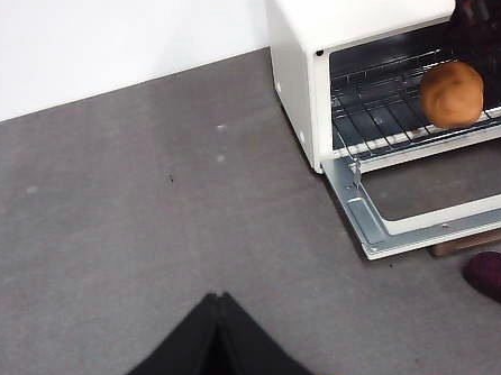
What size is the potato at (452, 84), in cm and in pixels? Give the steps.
Real size: about 7.5 cm
Endpoints: (452, 61), (452, 128)
Apparent size = 128 - 61 = 67 px
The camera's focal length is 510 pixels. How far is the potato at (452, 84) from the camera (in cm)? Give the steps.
Depth = focal length * real size / apparent size = 510 * 7.5 / 67 = 57.1 cm
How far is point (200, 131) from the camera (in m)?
0.78
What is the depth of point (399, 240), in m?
0.52
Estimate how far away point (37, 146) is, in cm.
83.6
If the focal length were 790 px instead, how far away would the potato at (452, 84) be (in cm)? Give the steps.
Depth = focal length * real size / apparent size = 790 * 7.5 / 67 = 88.4 cm
